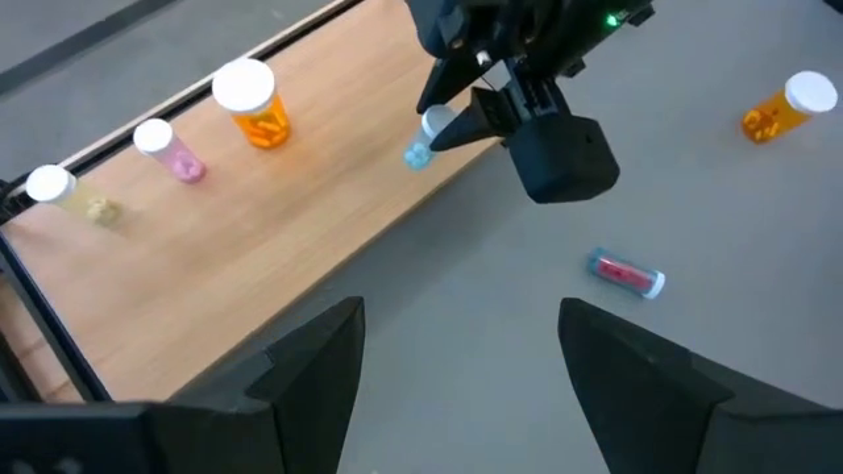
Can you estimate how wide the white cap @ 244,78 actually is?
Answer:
44 millimeters
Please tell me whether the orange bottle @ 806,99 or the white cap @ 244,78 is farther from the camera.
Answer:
the orange bottle
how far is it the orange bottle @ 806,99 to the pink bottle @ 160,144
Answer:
559 millimeters
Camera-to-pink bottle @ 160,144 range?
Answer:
299 millimeters
